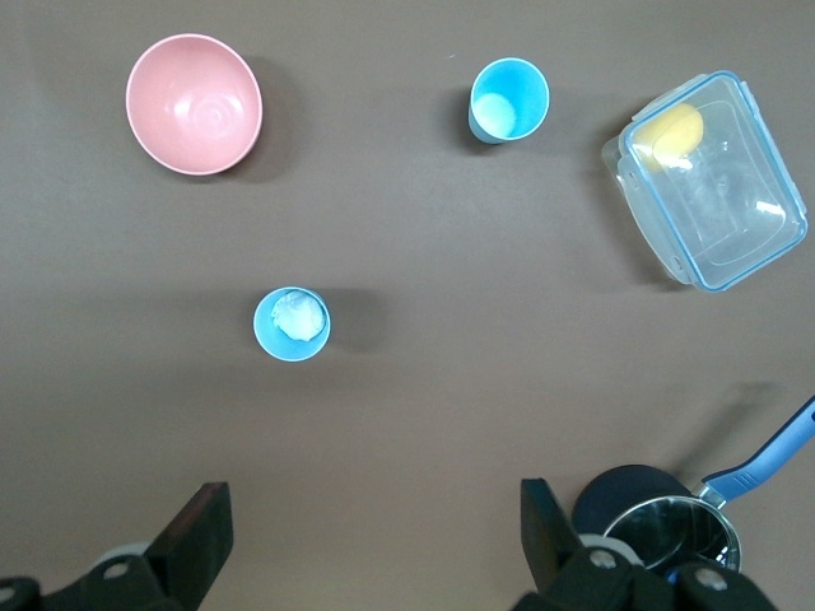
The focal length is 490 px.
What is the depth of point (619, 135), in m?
0.501
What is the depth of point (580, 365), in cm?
59.7
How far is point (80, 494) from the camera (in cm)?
59.8
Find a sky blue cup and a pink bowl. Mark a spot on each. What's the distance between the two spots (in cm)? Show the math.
Sky blue cup: pixel (511, 89), depth ≈ 52.0 cm
Pink bowl: pixel (194, 102), depth ≈ 52.2 cm
Difference in the image plane ≈ 33.8 cm
Depth difference = 52.2 - 52.0 = 0.2 cm
Total distance = √(difference in the image plane² + depth difference²) = √(33.8² + 0.2²) = 33.8 cm
